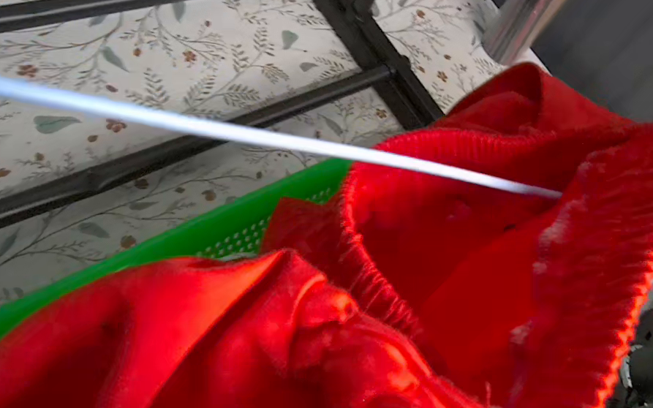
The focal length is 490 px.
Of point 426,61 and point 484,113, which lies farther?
point 426,61

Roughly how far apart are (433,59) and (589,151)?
0.50 metres

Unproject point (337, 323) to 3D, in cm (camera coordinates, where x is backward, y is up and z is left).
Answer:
(-10.8, -2.5, -0.3)

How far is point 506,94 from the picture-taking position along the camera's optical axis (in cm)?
28.4

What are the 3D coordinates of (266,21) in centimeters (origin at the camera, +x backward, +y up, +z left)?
(-59.4, 19.7, 6.4)

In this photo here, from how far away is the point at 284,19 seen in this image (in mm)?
604

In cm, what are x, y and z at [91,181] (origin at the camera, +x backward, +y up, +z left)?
(-41.8, 1.5, 17.9)

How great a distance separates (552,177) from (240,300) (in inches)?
5.97

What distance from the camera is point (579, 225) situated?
15.3 cm

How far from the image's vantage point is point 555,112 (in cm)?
25.9

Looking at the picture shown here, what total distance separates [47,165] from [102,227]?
6.6cm

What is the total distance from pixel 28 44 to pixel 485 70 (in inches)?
20.97

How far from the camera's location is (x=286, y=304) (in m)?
0.11

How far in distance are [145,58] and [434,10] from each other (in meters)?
0.41

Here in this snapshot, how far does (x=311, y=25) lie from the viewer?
2.021 ft

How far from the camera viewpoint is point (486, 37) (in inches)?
27.82

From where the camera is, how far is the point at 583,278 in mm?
134

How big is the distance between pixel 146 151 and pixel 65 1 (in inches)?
5.97

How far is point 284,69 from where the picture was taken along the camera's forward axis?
0.57 meters
